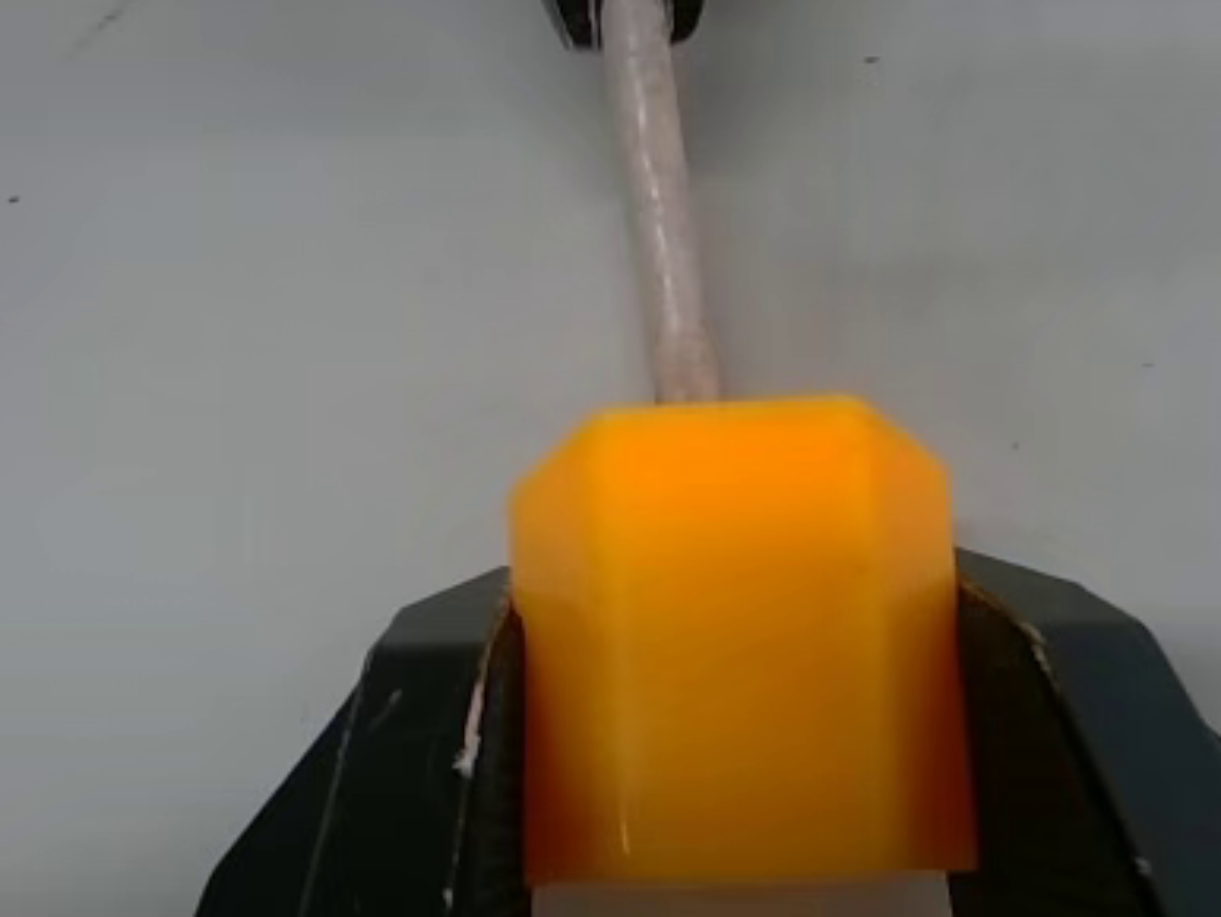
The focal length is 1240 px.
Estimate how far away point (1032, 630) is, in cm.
7.4
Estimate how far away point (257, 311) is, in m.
0.11
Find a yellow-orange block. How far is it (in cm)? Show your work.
Location: (735, 570)
Edge pixels: (726, 406), (752, 879)
Span in the image = √((752 - 726)² + (879 - 406)²) = 474 px
Physical span ≈ 2.9 cm
Depth = focal length · physical span / span in the image = 1240 · 2.9 / 474 = 7.6 cm
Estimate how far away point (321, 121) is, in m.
0.12
